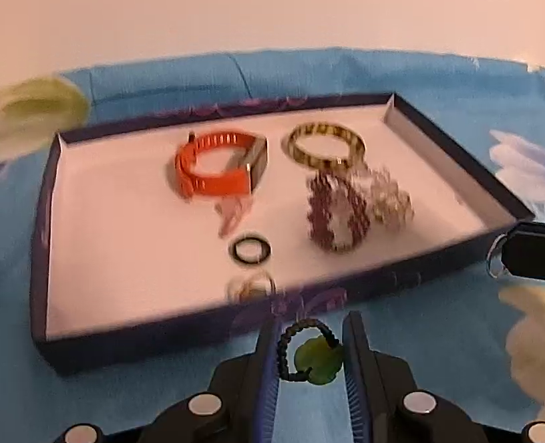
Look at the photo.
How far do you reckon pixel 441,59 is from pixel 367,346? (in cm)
45.2

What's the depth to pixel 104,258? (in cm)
22.5

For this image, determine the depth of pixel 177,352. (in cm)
18.6

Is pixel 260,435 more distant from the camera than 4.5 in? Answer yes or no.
No.

